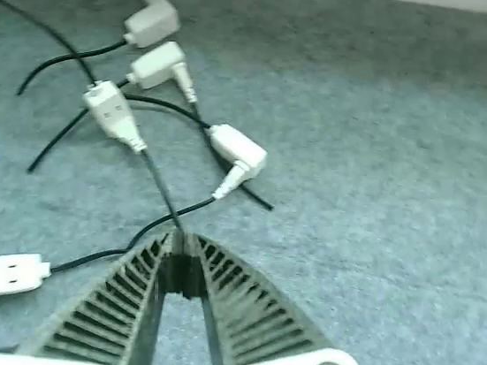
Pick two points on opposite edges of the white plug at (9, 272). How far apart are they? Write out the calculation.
Real size ~ 2.9 cm
Opposite edges: (8, 255), (11, 293)
Size in pixels = sqrt((11 - 8)**2 + (293 - 255)**2) = 38 px
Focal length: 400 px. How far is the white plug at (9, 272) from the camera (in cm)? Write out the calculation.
Distance = focal length * real size / size in pixels = 400 * 2.9 / 38 = 30.5 cm
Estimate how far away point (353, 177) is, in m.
0.37
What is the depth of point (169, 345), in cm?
31.5
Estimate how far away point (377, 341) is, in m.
0.32
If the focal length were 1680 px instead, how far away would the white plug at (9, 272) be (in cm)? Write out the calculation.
Distance = focal length * real size / size in pixels = 1680 * 2.9 / 38 = 128.2 cm
